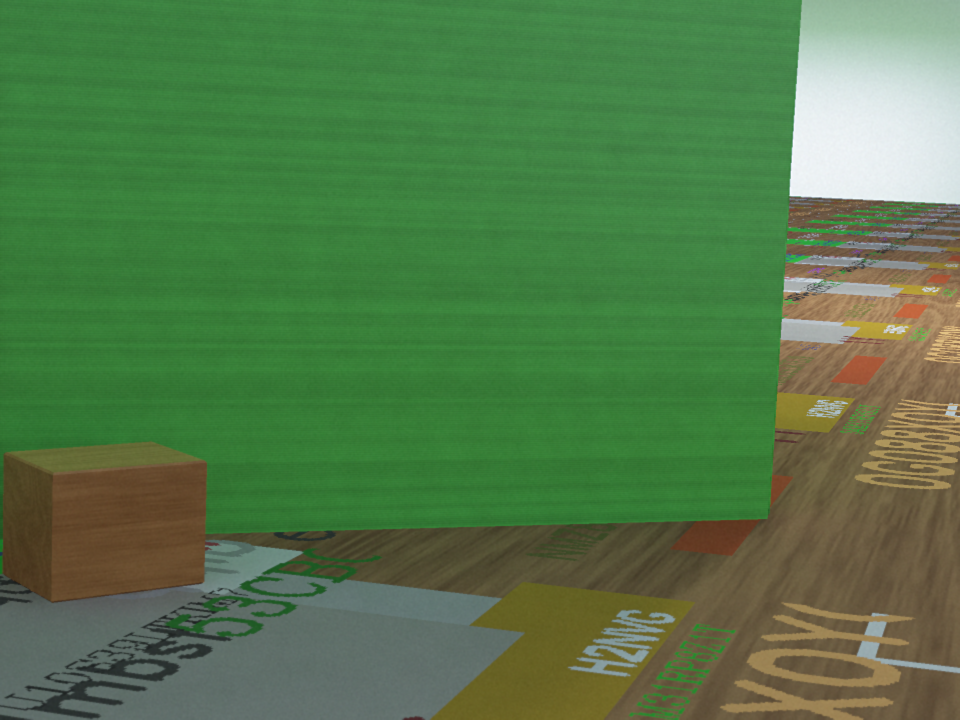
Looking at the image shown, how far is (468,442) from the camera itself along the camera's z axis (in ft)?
1.55

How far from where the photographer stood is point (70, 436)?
1.450ft

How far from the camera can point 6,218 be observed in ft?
1.41

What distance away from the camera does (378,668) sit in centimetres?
34.6

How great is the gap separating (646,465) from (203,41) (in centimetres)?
16.7

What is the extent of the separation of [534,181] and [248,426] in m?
0.10

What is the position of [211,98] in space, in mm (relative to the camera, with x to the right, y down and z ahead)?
(-67, -66, 442)

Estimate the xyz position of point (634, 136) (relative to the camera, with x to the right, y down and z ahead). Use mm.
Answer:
(42, -61, 477)

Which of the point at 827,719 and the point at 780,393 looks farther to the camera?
the point at 780,393

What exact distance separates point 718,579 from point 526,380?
8.1 cm

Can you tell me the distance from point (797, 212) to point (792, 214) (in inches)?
5.43

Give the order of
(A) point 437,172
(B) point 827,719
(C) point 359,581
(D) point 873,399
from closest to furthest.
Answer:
(B) point 827,719, (C) point 359,581, (A) point 437,172, (D) point 873,399

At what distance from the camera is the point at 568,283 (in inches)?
18.77

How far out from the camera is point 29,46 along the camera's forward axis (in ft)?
1.40

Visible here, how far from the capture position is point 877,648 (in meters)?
0.38

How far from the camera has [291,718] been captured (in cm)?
31.4

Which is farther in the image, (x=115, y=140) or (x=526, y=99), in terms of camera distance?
(x=526, y=99)
